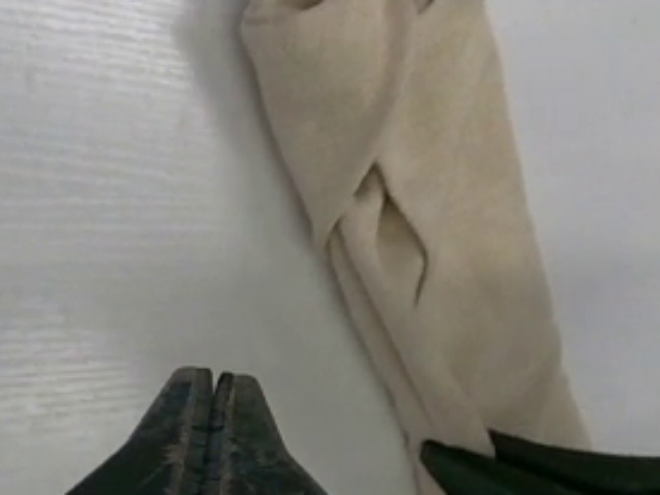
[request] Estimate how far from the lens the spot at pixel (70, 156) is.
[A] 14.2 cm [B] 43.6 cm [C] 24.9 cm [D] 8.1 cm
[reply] [C]
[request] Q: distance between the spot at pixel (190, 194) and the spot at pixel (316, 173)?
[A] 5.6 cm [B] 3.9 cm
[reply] [B]
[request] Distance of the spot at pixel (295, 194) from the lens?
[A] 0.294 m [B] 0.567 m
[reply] [A]
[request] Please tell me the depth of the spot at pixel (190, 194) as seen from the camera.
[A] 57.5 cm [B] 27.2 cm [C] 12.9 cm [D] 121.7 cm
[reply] [B]
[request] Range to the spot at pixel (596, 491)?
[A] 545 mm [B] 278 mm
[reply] [B]
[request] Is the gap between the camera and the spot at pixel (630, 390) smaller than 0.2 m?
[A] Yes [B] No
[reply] [B]
